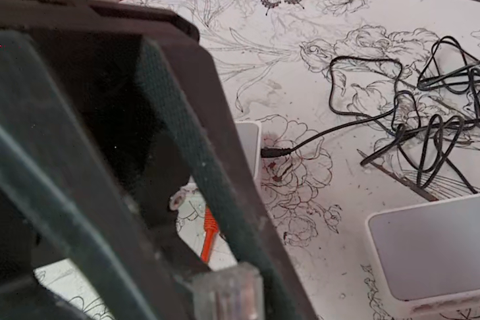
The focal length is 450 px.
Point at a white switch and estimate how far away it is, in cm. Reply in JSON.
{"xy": [456, 253], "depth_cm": 30.3}
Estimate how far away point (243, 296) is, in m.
0.080
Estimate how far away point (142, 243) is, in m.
0.074
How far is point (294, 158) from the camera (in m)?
0.404
